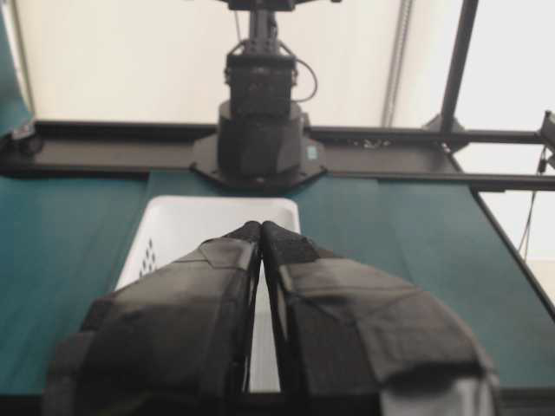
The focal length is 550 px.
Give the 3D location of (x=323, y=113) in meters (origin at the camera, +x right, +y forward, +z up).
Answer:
(0.140, 1.352, 0.227)

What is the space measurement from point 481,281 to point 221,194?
32.9 centimetres

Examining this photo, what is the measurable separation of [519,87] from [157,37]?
88.6 centimetres

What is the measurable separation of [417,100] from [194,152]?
729mm

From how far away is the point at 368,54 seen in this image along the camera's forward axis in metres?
1.282

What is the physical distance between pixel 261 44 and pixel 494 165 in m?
0.909

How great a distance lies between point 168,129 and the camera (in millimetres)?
884

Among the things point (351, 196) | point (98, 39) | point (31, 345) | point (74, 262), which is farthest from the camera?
point (98, 39)

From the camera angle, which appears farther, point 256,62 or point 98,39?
point 98,39

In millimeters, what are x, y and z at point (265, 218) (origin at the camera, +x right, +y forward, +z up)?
(0, 506, -11)

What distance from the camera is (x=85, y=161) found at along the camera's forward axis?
798 millimetres

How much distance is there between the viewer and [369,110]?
1.341m

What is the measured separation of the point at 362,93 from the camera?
132.3 cm

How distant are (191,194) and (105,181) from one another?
5.84 inches

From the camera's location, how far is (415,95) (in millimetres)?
1324

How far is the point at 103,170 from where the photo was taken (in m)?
0.773

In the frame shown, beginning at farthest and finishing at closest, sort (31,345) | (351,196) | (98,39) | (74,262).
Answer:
(98,39)
(351,196)
(74,262)
(31,345)

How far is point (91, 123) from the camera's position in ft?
2.917

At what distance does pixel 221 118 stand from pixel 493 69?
2.917 feet

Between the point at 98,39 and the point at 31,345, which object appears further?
the point at 98,39

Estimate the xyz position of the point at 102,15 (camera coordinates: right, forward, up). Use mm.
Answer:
(-374, 1256, 438)

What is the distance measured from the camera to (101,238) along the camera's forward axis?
0.647 m

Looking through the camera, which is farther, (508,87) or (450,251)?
(508,87)
